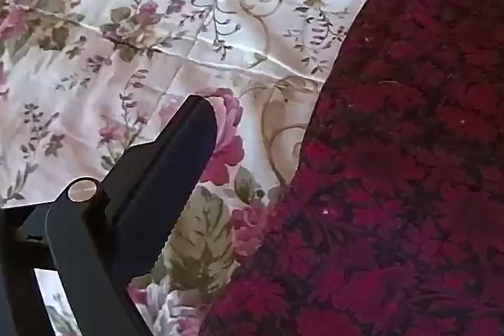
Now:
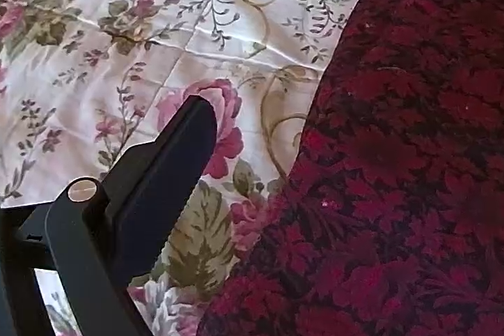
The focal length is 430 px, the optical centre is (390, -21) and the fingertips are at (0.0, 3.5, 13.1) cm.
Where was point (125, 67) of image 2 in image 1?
[128, 74]
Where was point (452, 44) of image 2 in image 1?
[450, 59]
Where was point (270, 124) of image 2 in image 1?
[271, 133]
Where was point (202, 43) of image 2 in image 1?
[203, 52]
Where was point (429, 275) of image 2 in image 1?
[425, 280]
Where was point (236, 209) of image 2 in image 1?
[237, 215]
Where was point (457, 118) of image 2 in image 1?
[453, 130]
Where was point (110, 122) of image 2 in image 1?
[113, 127]
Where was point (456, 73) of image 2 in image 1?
[453, 87]
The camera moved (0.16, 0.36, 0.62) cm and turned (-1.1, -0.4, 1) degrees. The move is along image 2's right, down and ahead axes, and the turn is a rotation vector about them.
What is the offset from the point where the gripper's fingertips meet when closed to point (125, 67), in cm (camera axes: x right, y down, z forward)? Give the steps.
In image 1: (128, 74)
Lens distortion: significant, but it mostly cancels in the depth
With the camera's turn undone = (128, 74) rotated by (1.1, 0.4, -1) degrees = (135, 69)
Disparity in x = 135 - 125 = 10 px
Pixels from centre = 135 - 390 = -255 px
Depth = (focal length · move right - pixels from centre · move ahead) / disparity = (430 · 0.16 - (-255) · 0.62) / 10 = (68.8 - (-158.1)) / 10 = 226.9 / 10 = 22.7 cm
Right of the camera ≈ -16.5 cm
Down from the camera ≈ 5.4 cm
Offset = (right, down, depth) - fingertips = (-16.5, 5.4, 22.7) - (0.0, 3.5, 13.1) = (-16.5, 1.9, 9.6) cm
Between the fingers? no
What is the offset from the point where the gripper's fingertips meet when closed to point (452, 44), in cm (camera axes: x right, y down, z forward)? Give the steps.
In image 1: (450, 59)
Lens distortion: small
With the camera's turn undone = (450, 59) rotated by (1.1, 0.4, -1) degrees = (454, 49)
Disparity in y = 49 - 44 = 5 px, too small to triangulate
Depth ≈ 21.9 cm
Right of the camera ≈ 3.3 cm
Down from the camera ≈ 3.4 cm
Offset = (right, down, depth) - fingertips = (3.3, 3.4, 21.9) - (0.0, 3.5, 13.1) = (3.3, -0.1, 8.8) cm
Between the fingers? no
